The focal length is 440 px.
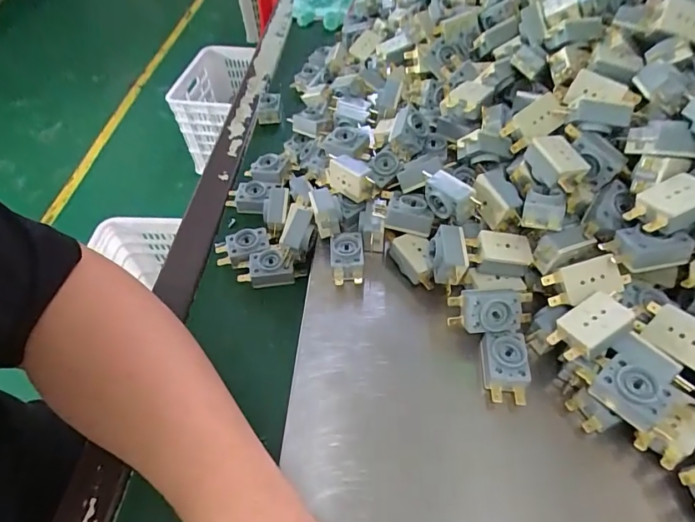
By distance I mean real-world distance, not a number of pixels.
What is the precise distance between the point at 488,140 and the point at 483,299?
12.7cm

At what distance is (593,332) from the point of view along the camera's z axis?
26.9 cm

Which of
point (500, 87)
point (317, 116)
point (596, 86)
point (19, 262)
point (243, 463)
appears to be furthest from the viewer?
point (317, 116)

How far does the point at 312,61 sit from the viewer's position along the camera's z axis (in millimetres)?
596

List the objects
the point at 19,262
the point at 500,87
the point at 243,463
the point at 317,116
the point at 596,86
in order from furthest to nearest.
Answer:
the point at 317,116 > the point at 500,87 > the point at 596,86 > the point at 19,262 > the point at 243,463

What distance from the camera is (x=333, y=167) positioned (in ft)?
1.277

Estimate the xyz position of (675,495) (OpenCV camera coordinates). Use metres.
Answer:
(0.199, 0.142, 0.265)

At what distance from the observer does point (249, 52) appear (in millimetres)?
1584

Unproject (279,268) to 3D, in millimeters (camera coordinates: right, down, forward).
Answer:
(-58, 6, 372)

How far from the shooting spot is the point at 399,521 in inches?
9.75

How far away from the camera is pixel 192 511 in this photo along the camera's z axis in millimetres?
223

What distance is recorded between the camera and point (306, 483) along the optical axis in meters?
0.256

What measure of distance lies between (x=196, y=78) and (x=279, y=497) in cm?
169.5

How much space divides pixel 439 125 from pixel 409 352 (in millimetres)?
214

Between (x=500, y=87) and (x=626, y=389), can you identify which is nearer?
(x=626, y=389)

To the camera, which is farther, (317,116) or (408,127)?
(317,116)

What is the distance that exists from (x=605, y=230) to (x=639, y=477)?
16.1 cm

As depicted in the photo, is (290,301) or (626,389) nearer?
(626,389)

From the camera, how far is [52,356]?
26.7cm

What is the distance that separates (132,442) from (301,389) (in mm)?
105

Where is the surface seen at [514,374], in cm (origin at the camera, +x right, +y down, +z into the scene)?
(10.9, 7.4, 28.5)

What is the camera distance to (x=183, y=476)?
23.2 centimetres

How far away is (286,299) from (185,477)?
168 mm
